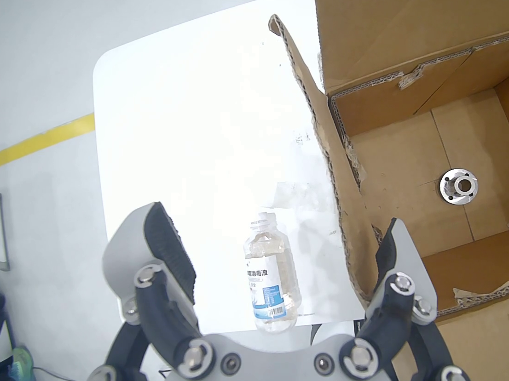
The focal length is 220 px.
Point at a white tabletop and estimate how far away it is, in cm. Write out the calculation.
Pixel: (177, 126)
Edges: (195, 20), (244, 330)
Size in pixels = sqrt((244 - 195)^2 + (330 - 20)^2) = 314 px
Actual size ≈ 58.5 cm
Depth = focal length * actual size / size in pixels = 220 * 58.5 / 314 = 41.0 cm
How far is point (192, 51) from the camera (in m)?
0.40
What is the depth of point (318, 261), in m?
0.37
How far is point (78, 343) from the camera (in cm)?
114.3
